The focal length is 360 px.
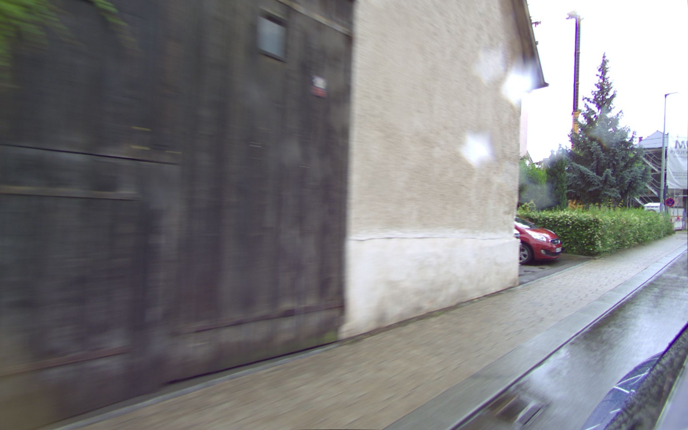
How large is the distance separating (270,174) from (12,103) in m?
1.86

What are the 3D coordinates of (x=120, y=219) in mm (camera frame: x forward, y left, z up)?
(2621, 1616, -59)

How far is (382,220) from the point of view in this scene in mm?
4478

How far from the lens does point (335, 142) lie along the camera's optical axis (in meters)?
3.93

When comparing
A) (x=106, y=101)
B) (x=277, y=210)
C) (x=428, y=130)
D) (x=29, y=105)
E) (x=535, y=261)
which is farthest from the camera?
(x=535, y=261)

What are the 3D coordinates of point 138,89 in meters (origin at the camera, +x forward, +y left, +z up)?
(2.66, 1.50, 0.88)

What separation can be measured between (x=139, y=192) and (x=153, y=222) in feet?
0.80

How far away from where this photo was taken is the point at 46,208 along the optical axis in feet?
7.67

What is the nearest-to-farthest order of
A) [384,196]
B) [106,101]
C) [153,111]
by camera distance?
1. [106,101]
2. [153,111]
3. [384,196]

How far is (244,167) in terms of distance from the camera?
3.26 meters

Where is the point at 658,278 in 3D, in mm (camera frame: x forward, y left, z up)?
(8066, -7230, -1478)

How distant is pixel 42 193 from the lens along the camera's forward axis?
91.3 inches

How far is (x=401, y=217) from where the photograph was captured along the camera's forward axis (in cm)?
470

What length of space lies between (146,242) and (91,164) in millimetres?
647

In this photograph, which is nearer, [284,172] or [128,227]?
[128,227]

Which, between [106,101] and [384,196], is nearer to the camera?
[106,101]

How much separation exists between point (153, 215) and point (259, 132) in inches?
45.7

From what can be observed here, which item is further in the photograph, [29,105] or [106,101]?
[106,101]

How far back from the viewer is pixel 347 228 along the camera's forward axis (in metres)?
4.06

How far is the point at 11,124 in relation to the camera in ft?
7.29

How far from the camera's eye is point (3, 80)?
2185 mm

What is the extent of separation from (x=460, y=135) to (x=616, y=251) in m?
11.2

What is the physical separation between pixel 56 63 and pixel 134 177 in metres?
0.84
